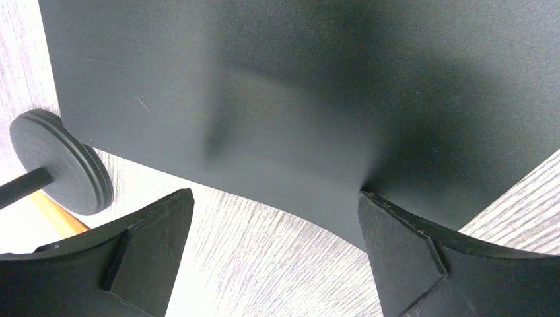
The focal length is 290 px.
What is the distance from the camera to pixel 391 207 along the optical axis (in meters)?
0.114

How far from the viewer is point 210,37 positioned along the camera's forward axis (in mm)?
140

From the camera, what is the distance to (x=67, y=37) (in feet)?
0.593

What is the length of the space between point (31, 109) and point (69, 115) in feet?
0.206

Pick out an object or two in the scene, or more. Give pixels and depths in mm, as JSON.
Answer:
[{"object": "mat", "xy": [297, 99], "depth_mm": 138}]

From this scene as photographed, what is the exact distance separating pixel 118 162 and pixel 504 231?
0.264 meters

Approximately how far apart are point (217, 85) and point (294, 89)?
4.4 centimetres

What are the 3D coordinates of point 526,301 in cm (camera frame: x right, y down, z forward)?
(4.6, 2.6, 5.2)

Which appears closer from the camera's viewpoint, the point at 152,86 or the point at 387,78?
the point at 387,78

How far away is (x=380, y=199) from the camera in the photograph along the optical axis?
0.127 m

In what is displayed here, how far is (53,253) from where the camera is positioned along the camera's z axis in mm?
63

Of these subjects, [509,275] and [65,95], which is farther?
[65,95]

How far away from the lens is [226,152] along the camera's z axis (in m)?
0.176

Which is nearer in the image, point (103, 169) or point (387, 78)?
point (387, 78)

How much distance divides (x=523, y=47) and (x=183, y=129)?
168 mm

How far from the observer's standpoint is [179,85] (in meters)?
0.164

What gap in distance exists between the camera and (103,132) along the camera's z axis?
218 millimetres

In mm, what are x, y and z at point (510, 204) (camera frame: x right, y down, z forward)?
(102, 20, 124)
